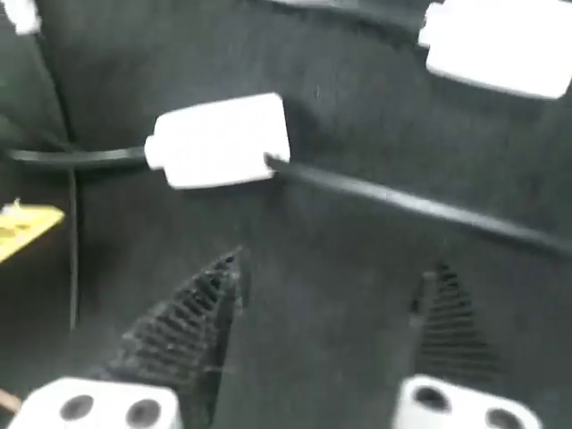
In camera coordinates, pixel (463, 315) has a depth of 10.0 centimetres.
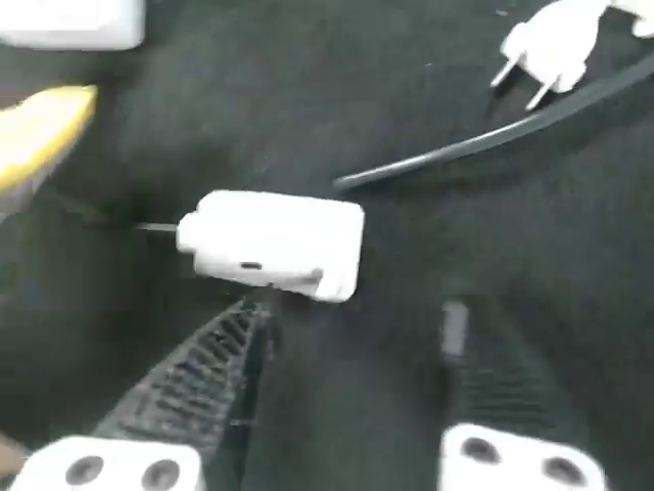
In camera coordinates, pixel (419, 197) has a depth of 15.5 centimetres.
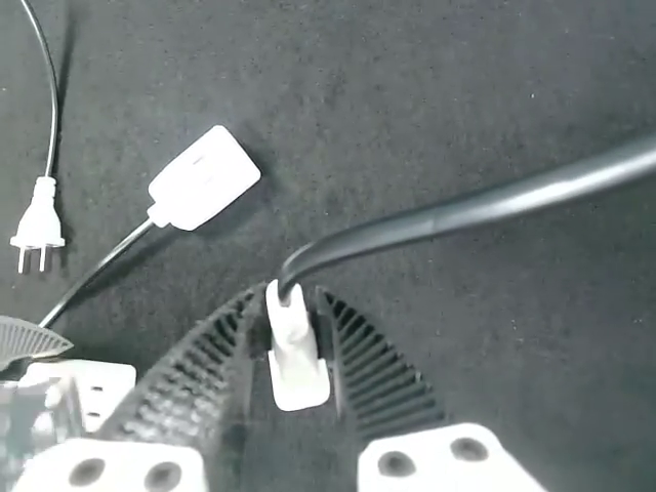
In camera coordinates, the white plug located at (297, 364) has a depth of 12.4 centimetres.
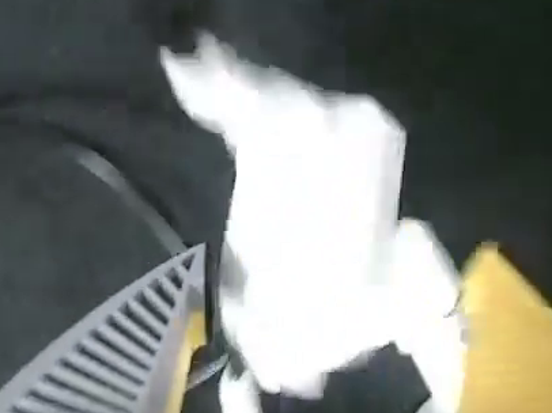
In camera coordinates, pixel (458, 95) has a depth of 14.4 centimetres.
